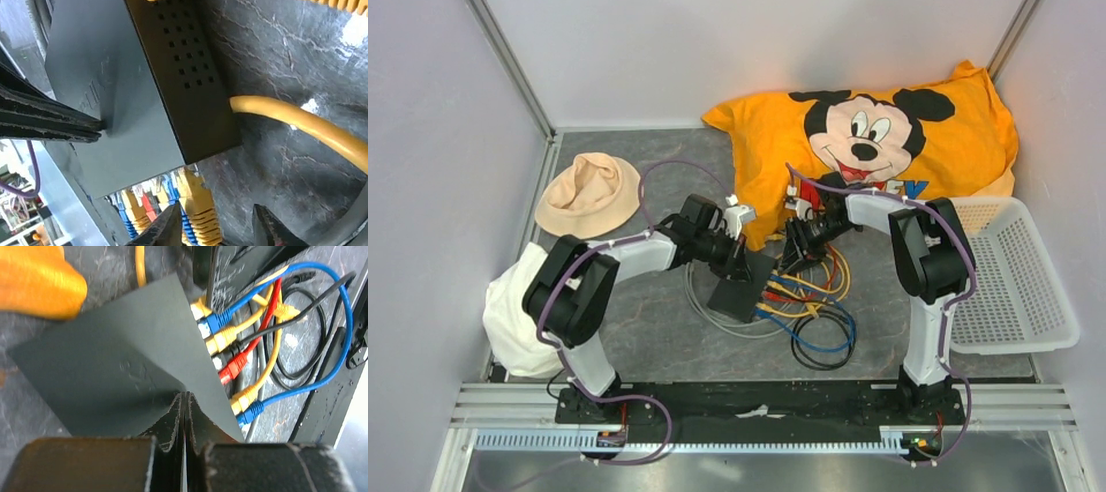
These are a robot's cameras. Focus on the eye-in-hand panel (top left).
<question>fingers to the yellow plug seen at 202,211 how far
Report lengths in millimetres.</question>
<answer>6</answer>
